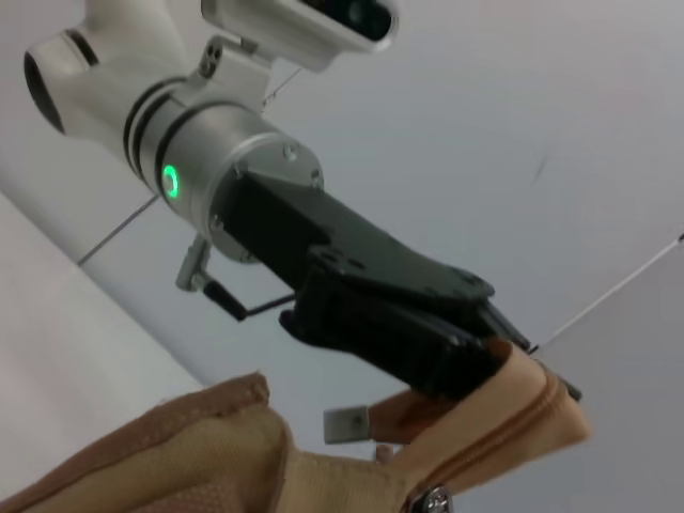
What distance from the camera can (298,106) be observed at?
2.137 ft

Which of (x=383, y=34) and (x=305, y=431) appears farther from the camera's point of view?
(x=305, y=431)

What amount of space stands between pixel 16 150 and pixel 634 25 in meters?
0.619

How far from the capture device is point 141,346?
64.7cm

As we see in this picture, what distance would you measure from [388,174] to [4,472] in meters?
0.432

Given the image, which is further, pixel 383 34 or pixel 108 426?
pixel 108 426

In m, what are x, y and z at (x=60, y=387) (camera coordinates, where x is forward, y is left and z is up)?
(0.506, 0.223, -0.100)

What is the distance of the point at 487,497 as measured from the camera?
609 mm

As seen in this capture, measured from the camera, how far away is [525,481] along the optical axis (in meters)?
0.597

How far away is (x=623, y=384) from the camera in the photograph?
0.612 meters

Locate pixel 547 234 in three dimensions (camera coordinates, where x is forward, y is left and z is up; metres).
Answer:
(0.695, -0.213, 0.025)

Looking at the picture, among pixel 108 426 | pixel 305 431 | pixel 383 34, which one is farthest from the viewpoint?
pixel 305 431

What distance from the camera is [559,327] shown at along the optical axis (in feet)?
2.391

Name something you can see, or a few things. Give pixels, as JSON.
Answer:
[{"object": "zipper", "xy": [502, 434]}]

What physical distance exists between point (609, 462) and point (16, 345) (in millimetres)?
493

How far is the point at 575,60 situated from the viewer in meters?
0.649

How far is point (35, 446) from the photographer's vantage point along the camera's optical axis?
0.443m

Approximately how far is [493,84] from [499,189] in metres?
0.107
